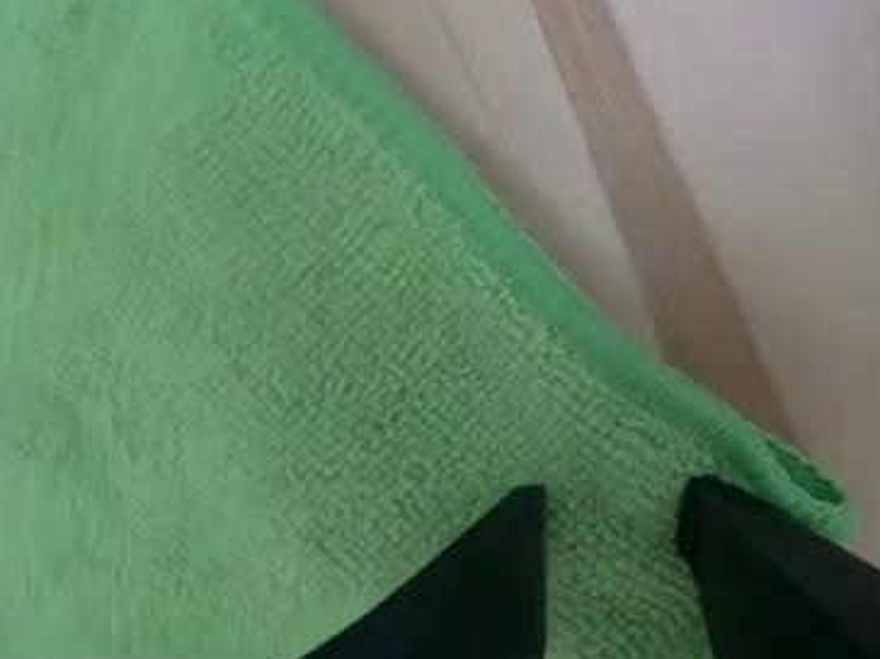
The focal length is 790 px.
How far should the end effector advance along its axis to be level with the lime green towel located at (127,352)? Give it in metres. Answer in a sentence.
Counting only the direction the gripper points, the lime green towel located at (127,352) is ahead of the jaw tips by 0.025 metres.
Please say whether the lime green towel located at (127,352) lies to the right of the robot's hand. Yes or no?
No.
